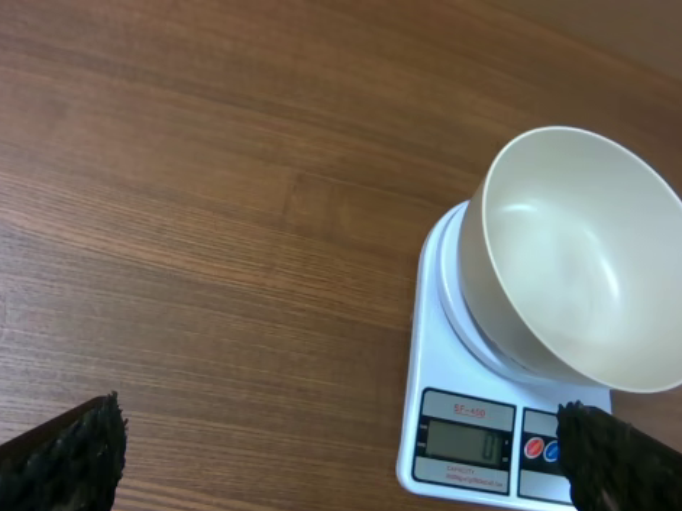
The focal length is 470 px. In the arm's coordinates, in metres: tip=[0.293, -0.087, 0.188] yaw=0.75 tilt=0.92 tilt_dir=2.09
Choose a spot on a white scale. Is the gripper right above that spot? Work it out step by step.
White scale: at (478, 442)
Spot straight below the gripper: (253, 457)
Error right in the picture ≈ 0.137 m
Error up in the picture ≈ 0.011 m
Picture right, in the arm's axes = (cos(yaw), sin(yaw)) = (cos(0.75), sin(0.75)) = (0.732, 0.682)
Picture up, in the arm's axes = (-sin(yaw), cos(yaw)) = (-0.682, 0.732)
Move = error right · picture right + error up · picture up = 0.137 · (0.732, 0.682) + 0.011 · (-0.682, 0.732) = (0.093, 0.101) m
Goal = tip + move = (0.293, -0.087) + (0.093, 0.101) = (0.386, 0.014) m
Distance to move = √(0.093² + 0.101²) = 0.137 m
Lined up (within 0.02 m)? 0.137 ≥ 0.02, so no
